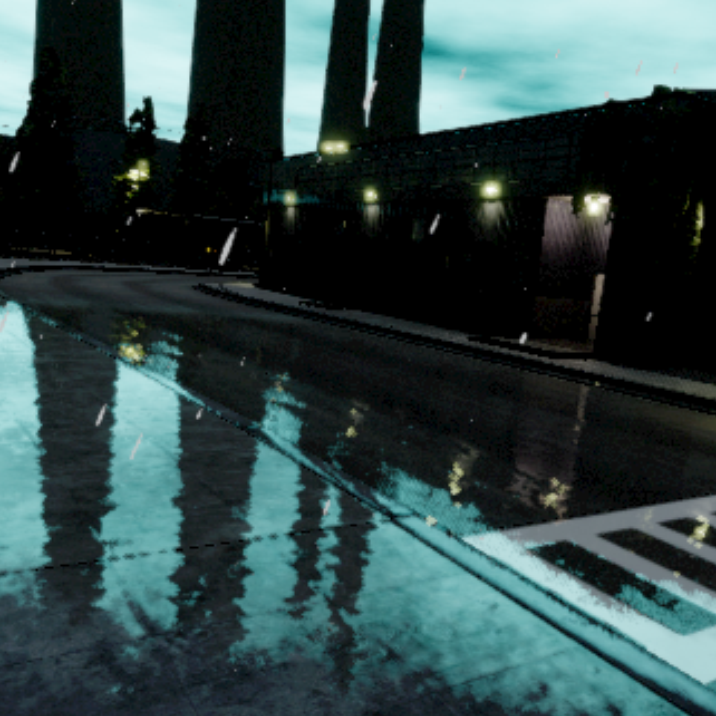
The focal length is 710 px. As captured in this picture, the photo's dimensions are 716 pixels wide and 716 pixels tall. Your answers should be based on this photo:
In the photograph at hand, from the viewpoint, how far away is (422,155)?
31717 mm

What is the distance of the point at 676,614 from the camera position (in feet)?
18.7

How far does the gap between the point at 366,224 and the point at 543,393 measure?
20665mm

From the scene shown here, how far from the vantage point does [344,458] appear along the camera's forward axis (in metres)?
9.73

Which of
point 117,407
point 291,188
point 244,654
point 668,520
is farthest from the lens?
point 291,188

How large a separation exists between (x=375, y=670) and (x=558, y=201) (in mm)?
23200

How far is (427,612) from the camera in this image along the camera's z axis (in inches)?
195

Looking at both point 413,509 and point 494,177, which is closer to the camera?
point 413,509

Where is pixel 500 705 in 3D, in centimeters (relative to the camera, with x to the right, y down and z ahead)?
(82, 199, 389)

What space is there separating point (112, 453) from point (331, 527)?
311 cm

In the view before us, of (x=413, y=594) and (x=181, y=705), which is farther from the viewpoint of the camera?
(x=413, y=594)

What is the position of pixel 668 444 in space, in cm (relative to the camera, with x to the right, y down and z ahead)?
(551, 156, 1216)

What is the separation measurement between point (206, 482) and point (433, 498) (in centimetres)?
263

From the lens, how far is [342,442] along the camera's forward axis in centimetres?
1056

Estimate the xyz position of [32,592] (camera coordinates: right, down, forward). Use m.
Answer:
(-2.19, 1.60, 4.92)

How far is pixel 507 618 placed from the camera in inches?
194

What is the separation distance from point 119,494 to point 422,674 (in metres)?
3.88

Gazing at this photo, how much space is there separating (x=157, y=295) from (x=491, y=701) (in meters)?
34.5

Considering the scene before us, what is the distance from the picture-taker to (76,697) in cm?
380

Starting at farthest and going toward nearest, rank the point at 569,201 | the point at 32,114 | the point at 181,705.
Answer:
the point at 32,114 → the point at 569,201 → the point at 181,705

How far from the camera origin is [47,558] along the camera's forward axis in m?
5.43

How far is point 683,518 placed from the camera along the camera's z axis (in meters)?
8.23

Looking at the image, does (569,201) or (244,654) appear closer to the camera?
(244,654)
